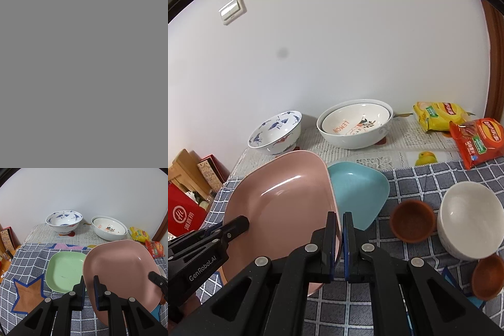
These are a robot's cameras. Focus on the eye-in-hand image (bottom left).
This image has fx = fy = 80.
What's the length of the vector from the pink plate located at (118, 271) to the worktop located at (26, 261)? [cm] 32.1 centimeters
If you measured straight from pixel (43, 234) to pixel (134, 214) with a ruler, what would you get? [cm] 58.0 centimeters
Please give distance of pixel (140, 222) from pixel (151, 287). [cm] 54.2 centimeters
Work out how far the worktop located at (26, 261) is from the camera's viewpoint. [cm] 25.4 centimeters
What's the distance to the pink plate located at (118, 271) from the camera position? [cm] 13.7 centimeters
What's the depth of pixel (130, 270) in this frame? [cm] 13.5 centimeters
